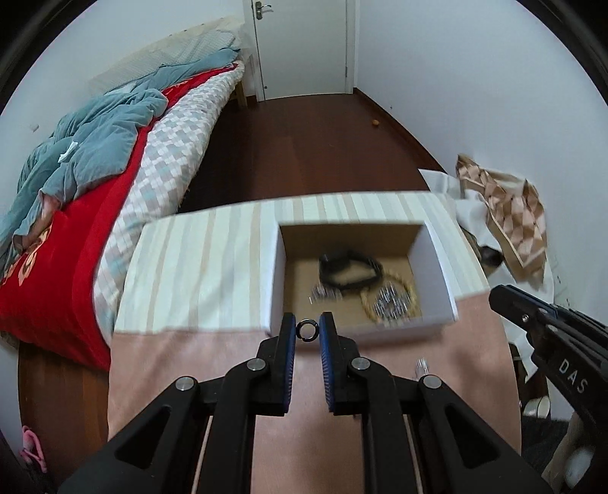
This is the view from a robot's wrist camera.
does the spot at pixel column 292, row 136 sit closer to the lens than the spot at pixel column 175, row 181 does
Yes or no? no
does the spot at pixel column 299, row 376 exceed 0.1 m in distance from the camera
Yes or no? yes
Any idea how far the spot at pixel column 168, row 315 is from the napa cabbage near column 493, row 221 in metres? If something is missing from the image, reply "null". null
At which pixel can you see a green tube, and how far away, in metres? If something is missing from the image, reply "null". null
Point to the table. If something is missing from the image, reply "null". column 198, row 262
